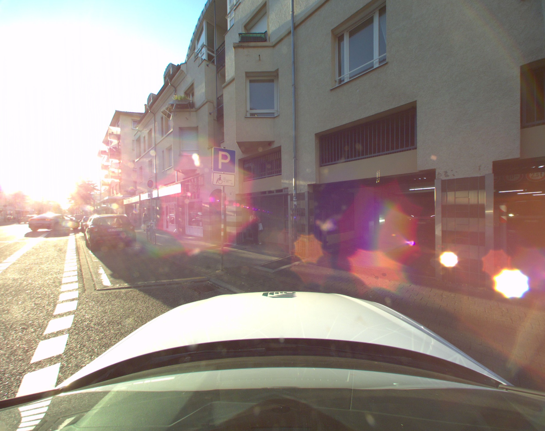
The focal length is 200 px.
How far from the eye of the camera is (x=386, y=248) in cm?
752

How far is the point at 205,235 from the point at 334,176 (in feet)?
26.7

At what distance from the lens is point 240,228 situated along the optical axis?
949 cm

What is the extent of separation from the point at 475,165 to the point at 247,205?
11.0 meters

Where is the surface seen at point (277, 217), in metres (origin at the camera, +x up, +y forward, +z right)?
(-0.14, 9.49, 0.04)

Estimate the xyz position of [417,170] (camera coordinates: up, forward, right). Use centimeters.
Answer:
(93, 443, 307)

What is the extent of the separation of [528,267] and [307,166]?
588 cm

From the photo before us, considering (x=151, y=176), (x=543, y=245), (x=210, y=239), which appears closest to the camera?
(x=543, y=245)

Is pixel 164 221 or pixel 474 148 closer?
pixel 474 148

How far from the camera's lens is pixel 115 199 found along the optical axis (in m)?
29.5

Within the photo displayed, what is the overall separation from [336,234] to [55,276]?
877 centimetres

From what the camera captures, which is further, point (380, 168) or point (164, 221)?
point (164, 221)

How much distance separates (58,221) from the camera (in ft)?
66.4

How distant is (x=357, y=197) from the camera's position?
974cm

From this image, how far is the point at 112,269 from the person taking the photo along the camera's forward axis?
5934 mm

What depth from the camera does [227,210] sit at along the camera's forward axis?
9772mm

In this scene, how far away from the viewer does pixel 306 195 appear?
256 inches

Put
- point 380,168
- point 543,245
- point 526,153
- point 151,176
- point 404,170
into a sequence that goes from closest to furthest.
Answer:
point 526,153 → point 404,170 → point 380,168 → point 543,245 → point 151,176

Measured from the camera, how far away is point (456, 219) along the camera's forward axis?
3976 mm

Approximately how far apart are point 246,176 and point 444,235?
8789mm

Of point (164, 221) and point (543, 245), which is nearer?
point (543, 245)

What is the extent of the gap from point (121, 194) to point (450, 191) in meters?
37.4

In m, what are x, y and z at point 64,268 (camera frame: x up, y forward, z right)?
(-1.61, 6.14, -6.39)
